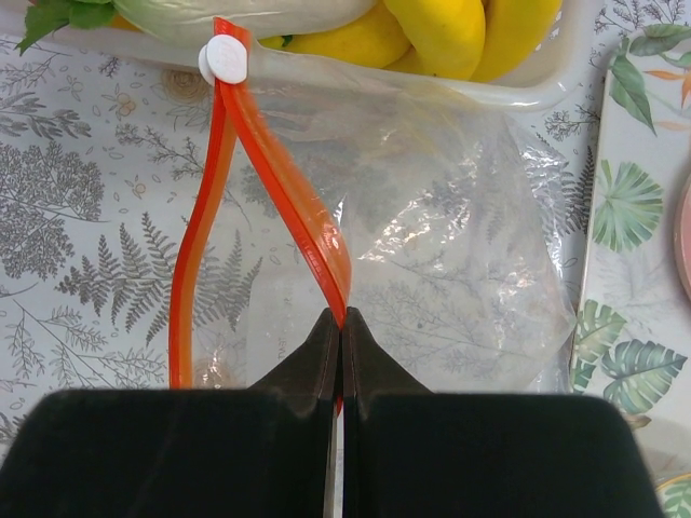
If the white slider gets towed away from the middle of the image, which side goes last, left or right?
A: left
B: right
B: right
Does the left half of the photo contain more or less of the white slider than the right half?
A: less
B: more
B: more
